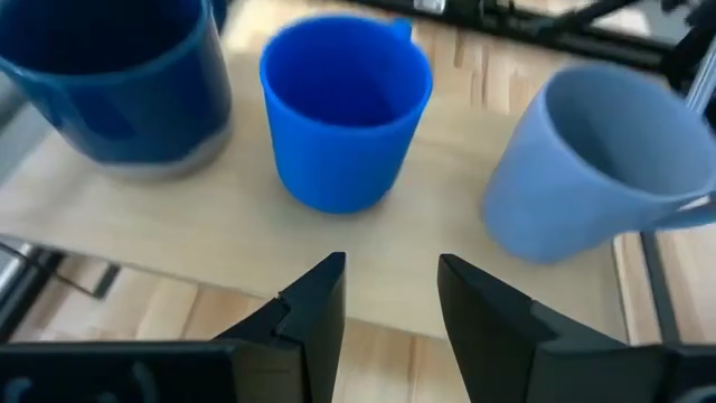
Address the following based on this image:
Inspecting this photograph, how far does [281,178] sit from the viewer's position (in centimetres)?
23.8

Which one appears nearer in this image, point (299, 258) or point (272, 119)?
point (272, 119)

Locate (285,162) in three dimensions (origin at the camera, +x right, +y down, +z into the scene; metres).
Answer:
(-0.042, -0.024, 0.205)

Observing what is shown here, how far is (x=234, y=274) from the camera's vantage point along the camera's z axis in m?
0.215

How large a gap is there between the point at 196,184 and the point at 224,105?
0.182 ft

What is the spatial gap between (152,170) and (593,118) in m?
0.279

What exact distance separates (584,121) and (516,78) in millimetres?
377

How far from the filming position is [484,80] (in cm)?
54.8

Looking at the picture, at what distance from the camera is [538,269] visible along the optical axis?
0.237 m

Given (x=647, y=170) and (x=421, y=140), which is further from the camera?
(x=421, y=140)

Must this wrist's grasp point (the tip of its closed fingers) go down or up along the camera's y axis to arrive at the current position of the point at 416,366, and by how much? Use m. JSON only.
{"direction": "down", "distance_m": 0.132}

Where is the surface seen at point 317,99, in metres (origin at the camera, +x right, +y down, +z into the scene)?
(-0.028, -0.066, 0.228)

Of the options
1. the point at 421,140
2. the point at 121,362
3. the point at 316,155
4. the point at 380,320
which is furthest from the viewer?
the point at 421,140

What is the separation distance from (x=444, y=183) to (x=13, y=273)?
38.0 cm

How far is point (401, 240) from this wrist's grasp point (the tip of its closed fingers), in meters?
0.129

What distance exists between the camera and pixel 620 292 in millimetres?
236

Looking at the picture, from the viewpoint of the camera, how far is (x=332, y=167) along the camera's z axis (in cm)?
18.5

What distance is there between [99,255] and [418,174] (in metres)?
0.210

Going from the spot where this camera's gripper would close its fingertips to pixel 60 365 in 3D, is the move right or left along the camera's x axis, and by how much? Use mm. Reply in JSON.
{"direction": "left", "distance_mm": 40}

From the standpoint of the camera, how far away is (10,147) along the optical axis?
0.238 m

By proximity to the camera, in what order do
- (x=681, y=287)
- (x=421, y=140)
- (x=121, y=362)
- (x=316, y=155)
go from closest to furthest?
1. (x=121, y=362)
2. (x=316, y=155)
3. (x=421, y=140)
4. (x=681, y=287)

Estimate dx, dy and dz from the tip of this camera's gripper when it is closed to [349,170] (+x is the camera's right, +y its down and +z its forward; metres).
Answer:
(-0.016, -0.037, 0.077)

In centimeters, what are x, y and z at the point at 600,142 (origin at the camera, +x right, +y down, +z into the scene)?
(15.4, -4.0, 23.0)

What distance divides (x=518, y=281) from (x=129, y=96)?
0.243 m

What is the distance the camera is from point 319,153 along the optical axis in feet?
0.575

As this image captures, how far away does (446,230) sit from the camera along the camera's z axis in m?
0.244

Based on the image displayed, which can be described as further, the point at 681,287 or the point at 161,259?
the point at 681,287
